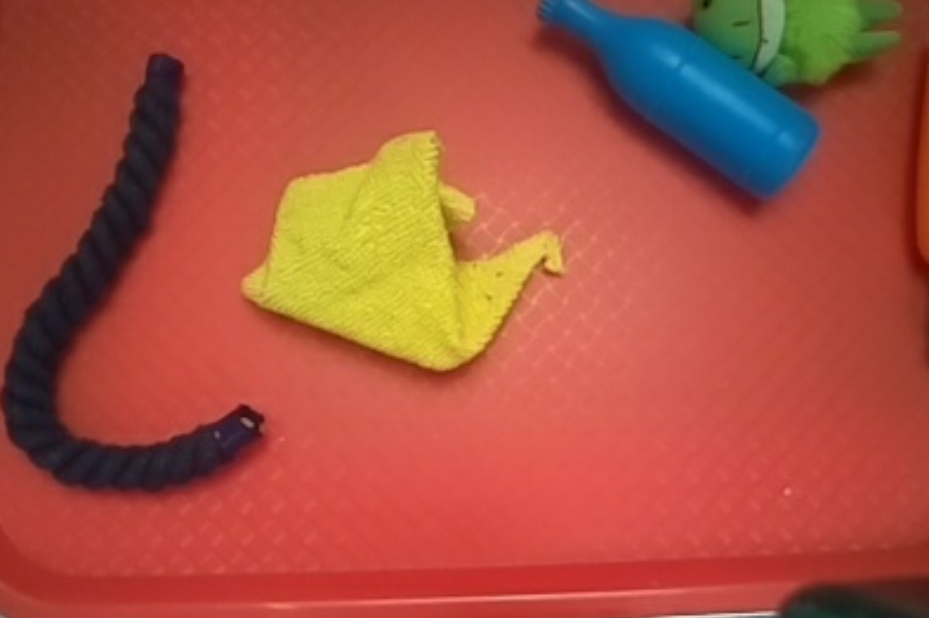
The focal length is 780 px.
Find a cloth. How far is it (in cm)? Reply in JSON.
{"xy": [387, 255], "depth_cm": 24.6}
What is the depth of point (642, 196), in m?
0.29
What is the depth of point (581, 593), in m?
0.27
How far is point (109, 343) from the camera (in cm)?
28.1
